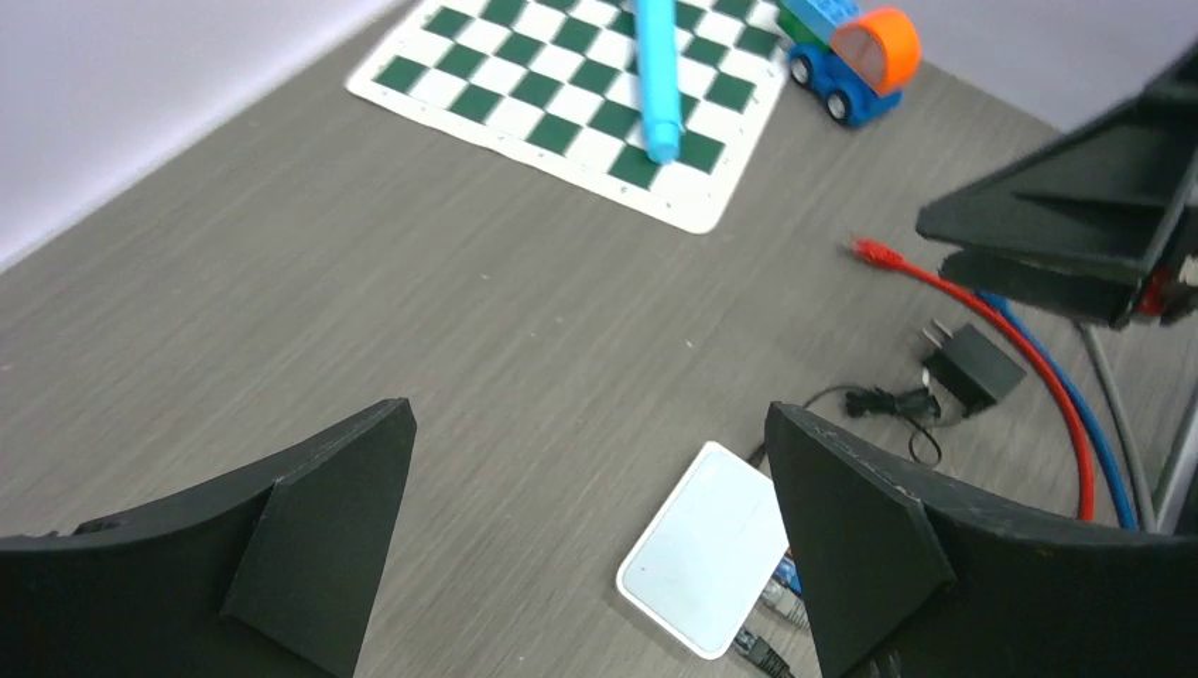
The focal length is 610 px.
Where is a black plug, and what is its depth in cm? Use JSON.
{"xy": [975, 370], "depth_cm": 39.4}
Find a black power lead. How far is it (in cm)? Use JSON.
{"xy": [750, 646], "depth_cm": 33.3}
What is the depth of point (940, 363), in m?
0.406
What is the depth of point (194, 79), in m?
0.469
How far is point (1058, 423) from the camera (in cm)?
40.5
